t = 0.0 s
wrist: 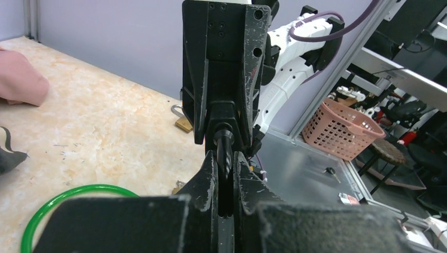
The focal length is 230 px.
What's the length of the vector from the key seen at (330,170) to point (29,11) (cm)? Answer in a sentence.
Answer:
The 3D distance between the key seen at (330,170) and point (29,11) comes to 117.0 centimetres.
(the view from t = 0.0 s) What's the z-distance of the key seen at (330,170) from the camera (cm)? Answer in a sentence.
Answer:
The key seen at (330,170) is at a depth of 82.7 centimetres.
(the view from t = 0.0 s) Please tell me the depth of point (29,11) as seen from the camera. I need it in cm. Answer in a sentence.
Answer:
From where the picture was taken, point (29,11) is about 74.6 centimetres away.
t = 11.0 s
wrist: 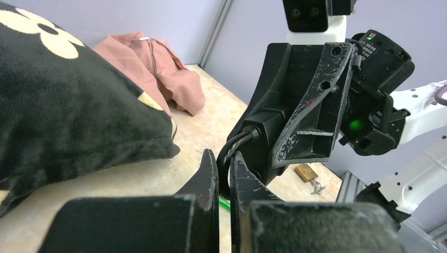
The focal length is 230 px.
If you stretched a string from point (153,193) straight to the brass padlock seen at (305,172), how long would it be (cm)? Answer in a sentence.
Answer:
The distance of point (153,193) from the brass padlock seen at (305,172) is about 43.8 centimetres.
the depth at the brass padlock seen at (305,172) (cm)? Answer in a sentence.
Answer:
The distance between the lens and the brass padlock seen at (305,172) is 65.9 centimetres.
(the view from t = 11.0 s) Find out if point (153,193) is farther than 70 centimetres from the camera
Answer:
nope
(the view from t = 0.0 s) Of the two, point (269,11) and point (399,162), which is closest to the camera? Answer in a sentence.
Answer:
In the depth comparison of point (269,11) and point (399,162), the closer one is point (269,11).
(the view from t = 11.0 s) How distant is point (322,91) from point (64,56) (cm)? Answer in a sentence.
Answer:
In the real scene, point (64,56) and point (322,91) are separated by 29.9 centimetres, point to point.
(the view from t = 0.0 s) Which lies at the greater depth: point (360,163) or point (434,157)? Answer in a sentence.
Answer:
Of point (360,163) and point (434,157), the one farther from the camera is point (434,157).
